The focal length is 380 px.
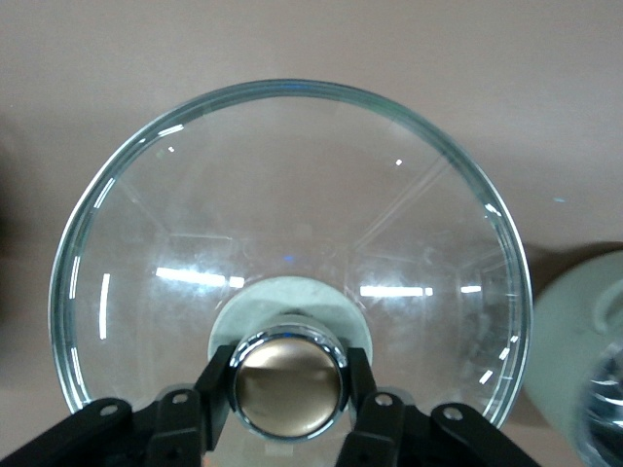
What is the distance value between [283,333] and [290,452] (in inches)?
4.42

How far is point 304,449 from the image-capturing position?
20.7 centimetres

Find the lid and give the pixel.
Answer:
(293, 224)

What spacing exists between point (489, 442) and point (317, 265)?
0.695ft

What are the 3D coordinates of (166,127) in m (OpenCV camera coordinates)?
(-0.073, -0.054, 0.185)

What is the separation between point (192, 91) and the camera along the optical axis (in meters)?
0.422

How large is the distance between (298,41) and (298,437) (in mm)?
388

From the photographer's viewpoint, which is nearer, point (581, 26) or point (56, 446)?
point (56, 446)

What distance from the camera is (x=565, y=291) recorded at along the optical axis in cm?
39.9

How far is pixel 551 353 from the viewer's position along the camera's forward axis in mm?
385

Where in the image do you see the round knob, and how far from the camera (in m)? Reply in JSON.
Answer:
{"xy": [289, 386], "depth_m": 0.132}

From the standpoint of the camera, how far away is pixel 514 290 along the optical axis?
196 mm

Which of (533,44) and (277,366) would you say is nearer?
(277,366)

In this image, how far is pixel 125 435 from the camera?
0.342 feet

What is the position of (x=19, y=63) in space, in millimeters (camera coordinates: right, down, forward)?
(-333, -197, 424)

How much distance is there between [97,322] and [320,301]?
0.416 ft

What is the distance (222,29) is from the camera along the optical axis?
40.2 centimetres

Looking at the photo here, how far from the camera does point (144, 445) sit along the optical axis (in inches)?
4.08

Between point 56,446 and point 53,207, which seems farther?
point 53,207
